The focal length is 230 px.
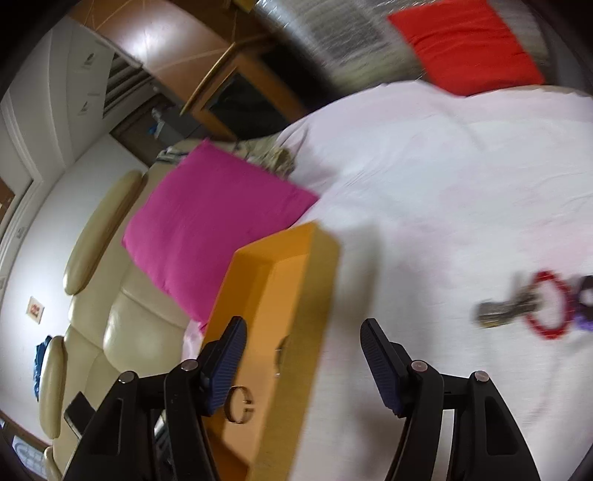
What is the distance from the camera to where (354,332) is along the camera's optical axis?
23.9 centimetres

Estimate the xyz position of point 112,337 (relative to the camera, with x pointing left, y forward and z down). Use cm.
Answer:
(54.5, 46.1, 22.1)

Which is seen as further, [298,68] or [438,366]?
[298,68]

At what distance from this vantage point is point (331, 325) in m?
0.263

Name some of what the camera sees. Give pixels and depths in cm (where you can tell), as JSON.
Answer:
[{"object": "bangle", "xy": [239, 404]}, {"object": "white bedspread", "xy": [427, 192], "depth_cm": 27.3}, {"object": "red bead bracelet", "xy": [548, 304]}, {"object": "box", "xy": [314, 295], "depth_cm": 26.3}]

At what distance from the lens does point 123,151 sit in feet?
9.240

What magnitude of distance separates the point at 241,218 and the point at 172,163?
574 millimetres

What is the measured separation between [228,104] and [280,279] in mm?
795

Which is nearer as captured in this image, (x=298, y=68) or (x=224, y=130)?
(x=298, y=68)

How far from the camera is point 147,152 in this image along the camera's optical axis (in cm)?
314.9

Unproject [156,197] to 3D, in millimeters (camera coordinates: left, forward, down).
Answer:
(351, 456, -156)

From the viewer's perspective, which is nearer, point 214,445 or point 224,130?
point 214,445

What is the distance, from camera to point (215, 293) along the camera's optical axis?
1.417 feet

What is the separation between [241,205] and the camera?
44.2 cm

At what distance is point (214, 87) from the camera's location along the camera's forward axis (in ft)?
2.090

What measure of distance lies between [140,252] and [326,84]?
908 mm

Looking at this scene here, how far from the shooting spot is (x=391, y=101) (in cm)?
37.4

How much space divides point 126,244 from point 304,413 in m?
0.574
